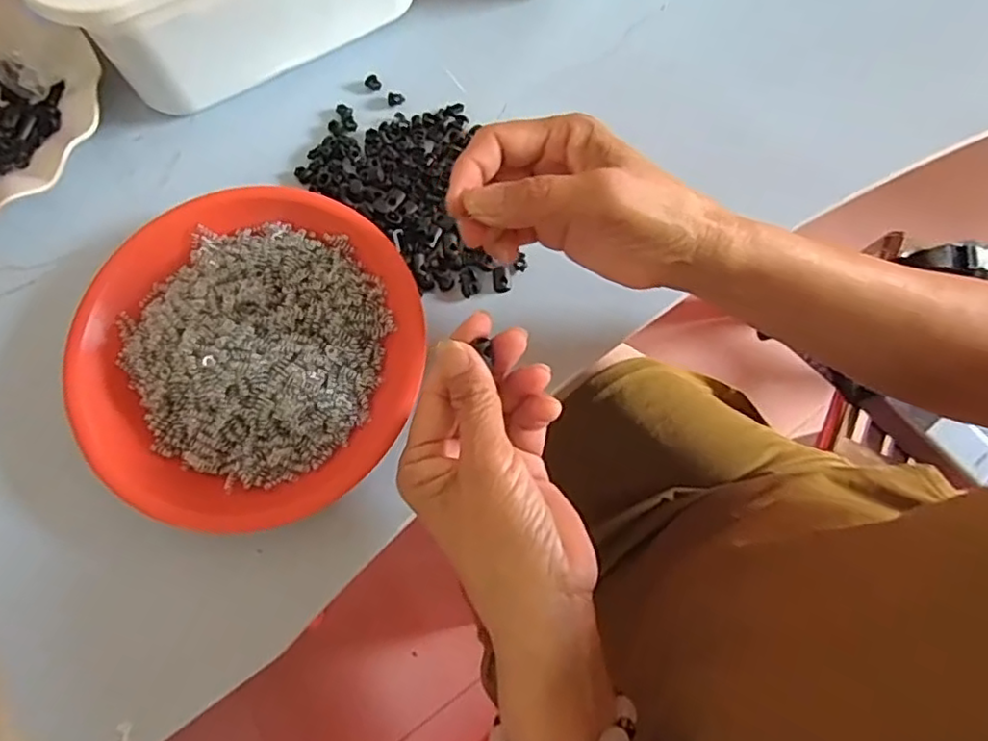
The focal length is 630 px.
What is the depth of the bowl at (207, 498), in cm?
36.1
